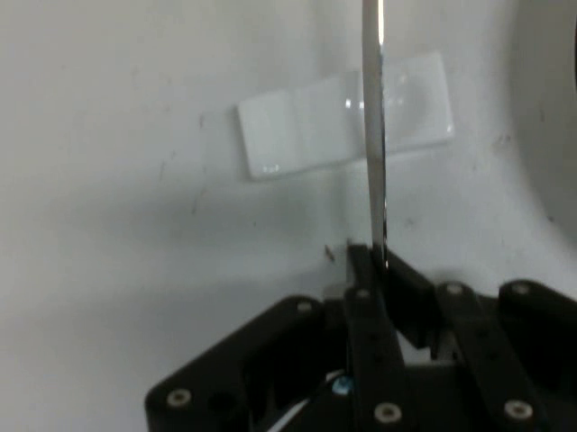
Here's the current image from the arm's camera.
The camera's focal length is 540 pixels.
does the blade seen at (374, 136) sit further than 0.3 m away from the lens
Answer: no
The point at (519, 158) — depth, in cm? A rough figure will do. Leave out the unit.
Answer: 18
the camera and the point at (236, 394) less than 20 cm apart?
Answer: yes
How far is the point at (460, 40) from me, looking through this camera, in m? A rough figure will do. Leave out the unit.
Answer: 0.18
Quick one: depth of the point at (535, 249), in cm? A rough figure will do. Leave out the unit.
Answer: 18
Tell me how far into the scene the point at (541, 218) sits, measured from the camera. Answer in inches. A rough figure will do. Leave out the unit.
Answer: 7
